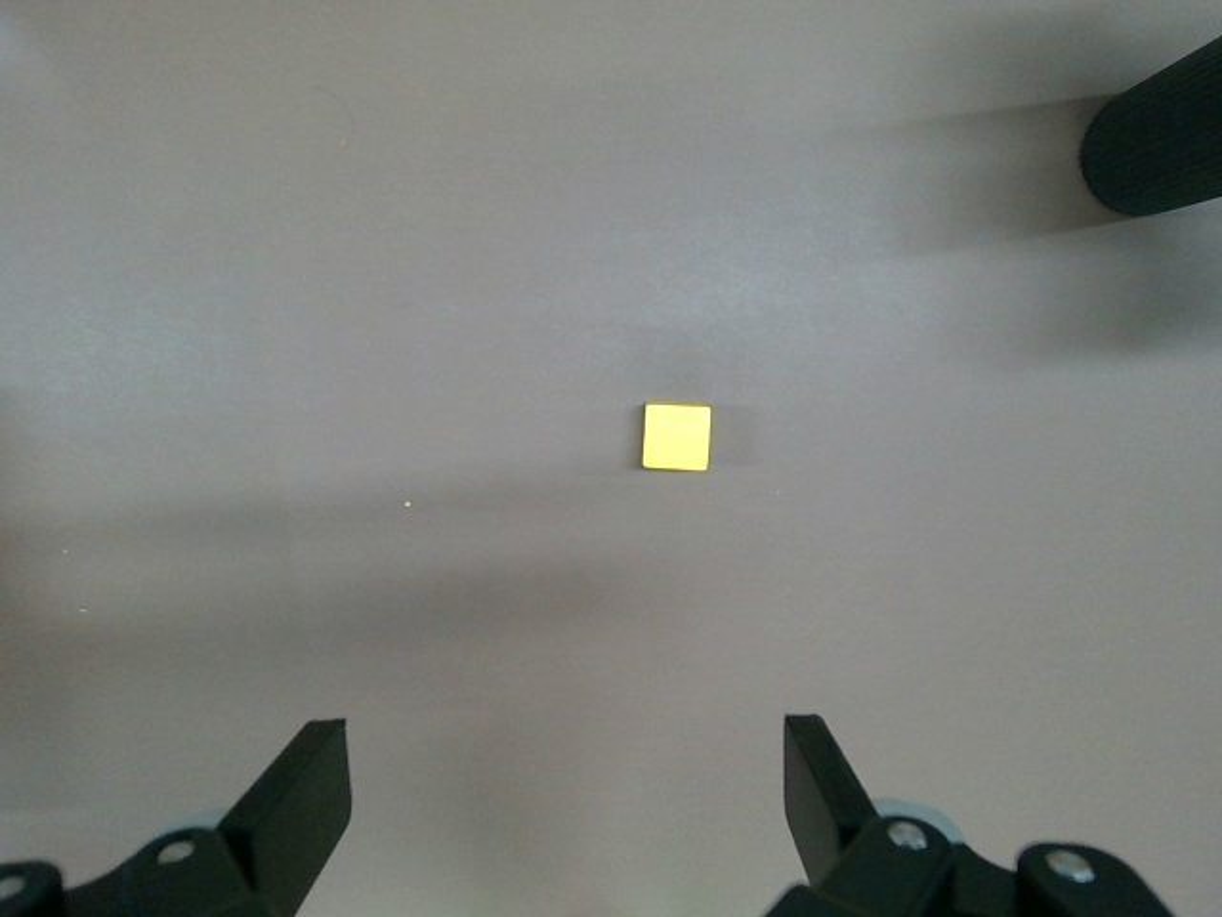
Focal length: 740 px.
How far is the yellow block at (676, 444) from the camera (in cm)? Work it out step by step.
Real span ≈ 5.0 cm
Edges: (675, 468), (678, 403)
Span in the image = √((678 − 675)² + (468 − 403)²) = 65 px
Distance = focal length × real span ÷ span in the image = 740 × 5.0 ÷ 65 = 56.9 cm
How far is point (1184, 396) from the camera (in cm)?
59.3
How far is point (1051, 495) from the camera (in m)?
0.608
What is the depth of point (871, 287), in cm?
59.4
